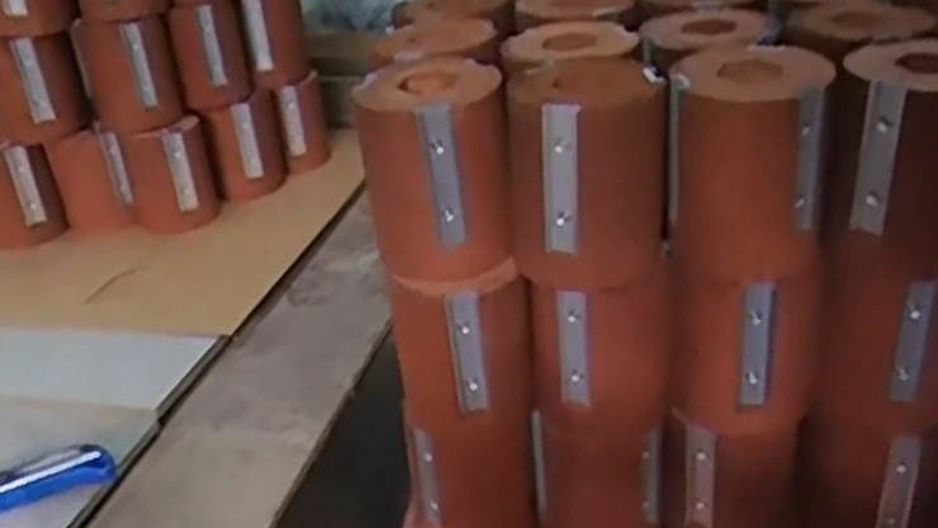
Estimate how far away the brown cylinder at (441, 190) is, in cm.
52.4
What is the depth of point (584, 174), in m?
0.473
